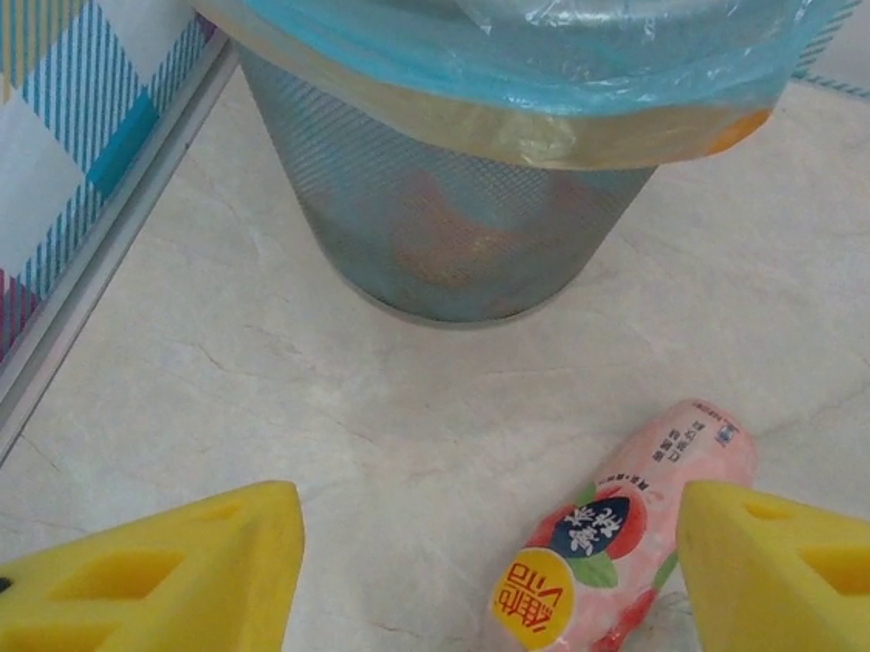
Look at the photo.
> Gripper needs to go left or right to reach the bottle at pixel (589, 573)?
I'd say right.
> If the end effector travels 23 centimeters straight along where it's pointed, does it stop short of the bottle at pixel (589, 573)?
No.
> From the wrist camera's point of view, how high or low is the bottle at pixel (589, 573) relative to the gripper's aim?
Move 18.1 centimeters down.
